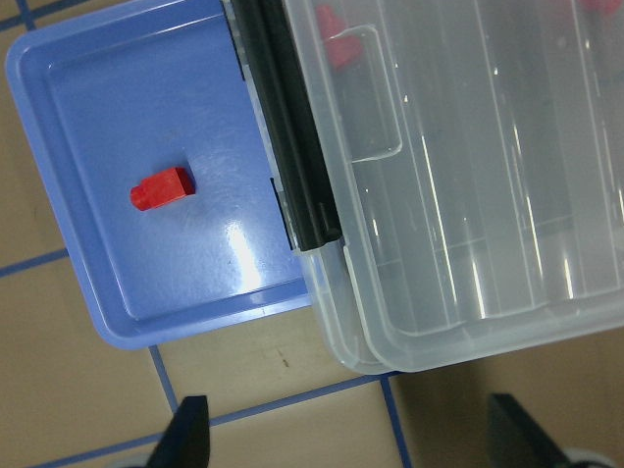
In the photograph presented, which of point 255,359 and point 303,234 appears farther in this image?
point 255,359

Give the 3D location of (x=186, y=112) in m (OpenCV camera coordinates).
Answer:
(-0.129, -0.126, 0.471)

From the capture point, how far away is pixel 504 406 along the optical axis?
134mm

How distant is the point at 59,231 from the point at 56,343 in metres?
0.13

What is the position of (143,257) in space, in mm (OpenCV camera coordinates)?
(-183, 26, 495)

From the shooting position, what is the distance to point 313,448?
528 millimetres

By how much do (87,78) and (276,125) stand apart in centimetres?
28.2

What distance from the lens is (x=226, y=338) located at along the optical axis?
510 millimetres

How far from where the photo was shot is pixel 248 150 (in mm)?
476

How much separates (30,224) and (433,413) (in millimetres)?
494

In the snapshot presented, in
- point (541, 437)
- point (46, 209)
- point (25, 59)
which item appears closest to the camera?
point (541, 437)

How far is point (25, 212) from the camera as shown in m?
0.49

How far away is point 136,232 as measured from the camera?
49.2cm

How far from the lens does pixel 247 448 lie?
0.53m

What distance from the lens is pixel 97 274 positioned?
48.5 centimetres

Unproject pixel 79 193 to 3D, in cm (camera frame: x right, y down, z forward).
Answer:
(-24.0, -4.2, 47.3)

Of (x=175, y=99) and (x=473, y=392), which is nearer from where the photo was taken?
(x=175, y=99)

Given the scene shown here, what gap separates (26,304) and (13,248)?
64 millimetres

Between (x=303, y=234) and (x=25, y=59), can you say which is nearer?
(x=303, y=234)

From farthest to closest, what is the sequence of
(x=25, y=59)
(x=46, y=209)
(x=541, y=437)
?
(x=46, y=209)
(x=25, y=59)
(x=541, y=437)

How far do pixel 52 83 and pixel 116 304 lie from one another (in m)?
0.24

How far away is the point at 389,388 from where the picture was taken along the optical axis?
515 mm

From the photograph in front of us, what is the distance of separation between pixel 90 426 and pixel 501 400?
53.3cm
